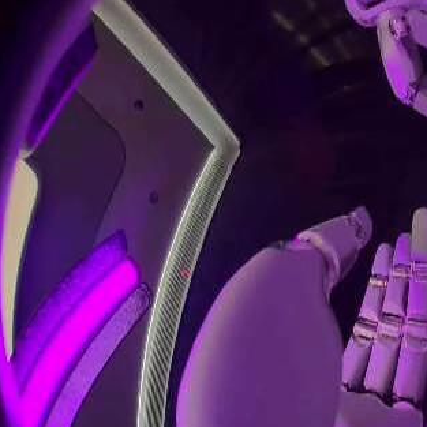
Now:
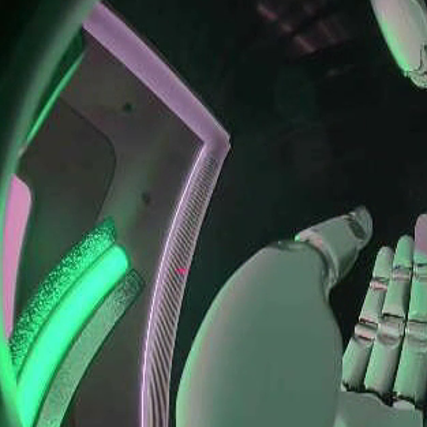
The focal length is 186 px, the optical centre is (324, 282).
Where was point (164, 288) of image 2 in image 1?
[166, 290]
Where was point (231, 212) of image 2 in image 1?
[238, 219]
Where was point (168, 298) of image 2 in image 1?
[170, 300]
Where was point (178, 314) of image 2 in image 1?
[179, 317]
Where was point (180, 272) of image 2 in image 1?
[184, 274]
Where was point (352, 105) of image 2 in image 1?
[363, 122]
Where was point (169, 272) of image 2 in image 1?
[173, 273]
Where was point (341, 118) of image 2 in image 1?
[352, 134]
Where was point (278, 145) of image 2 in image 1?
[288, 156]
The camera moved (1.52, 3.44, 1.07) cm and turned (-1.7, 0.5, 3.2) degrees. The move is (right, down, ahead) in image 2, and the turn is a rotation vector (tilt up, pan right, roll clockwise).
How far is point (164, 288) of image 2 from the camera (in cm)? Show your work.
In image 1: (166, 290)
Lens distortion: too large to triangulate
Depth ≈ 106.7 cm
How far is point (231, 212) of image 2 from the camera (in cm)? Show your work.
In image 1: (238, 219)
Lens distortion: too large to triangulate
Depth ≈ 111.5 cm
